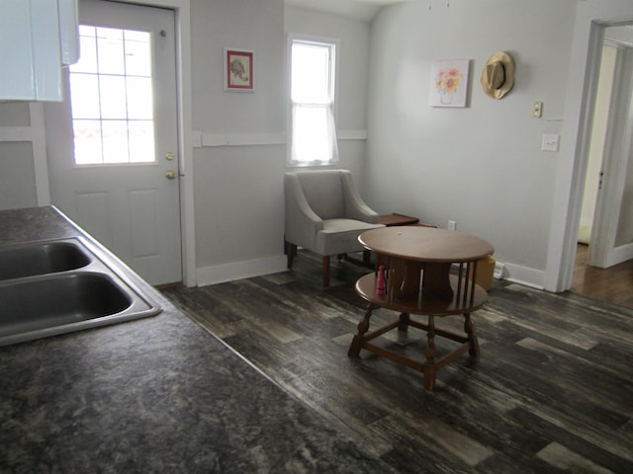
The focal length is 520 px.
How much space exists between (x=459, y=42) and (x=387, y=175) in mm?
1476

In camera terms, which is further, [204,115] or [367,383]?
[204,115]

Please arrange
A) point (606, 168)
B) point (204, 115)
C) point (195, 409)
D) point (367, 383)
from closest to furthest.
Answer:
point (195, 409) → point (367, 383) → point (204, 115) → point (606, 168)

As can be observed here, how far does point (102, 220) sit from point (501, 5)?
355cm

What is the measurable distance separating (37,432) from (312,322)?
2.76 metres

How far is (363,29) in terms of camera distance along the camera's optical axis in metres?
5.35

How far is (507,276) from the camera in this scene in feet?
14.6

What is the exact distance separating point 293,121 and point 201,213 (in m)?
1.51

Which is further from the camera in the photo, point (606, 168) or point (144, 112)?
point (606, 168)

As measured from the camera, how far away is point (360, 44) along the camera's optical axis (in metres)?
5.36

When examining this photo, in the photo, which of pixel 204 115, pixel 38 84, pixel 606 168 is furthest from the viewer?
pixel 606 168

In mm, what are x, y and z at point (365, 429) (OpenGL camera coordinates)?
(216, -847, -2291)

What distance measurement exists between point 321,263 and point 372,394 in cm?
246

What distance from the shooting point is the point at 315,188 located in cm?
472

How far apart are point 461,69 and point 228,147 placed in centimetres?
217

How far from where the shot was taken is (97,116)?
140 inches

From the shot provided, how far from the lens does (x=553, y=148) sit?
403 centimetres

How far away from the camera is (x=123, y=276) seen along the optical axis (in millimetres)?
1485

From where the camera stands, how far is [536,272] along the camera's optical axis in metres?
4.27

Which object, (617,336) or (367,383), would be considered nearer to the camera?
(367,383)

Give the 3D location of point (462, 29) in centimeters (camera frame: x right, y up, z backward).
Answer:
(128, 182, -455)

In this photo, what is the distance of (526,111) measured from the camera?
164 inches

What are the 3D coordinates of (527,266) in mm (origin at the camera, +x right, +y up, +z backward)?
(1759, -243, -4332)
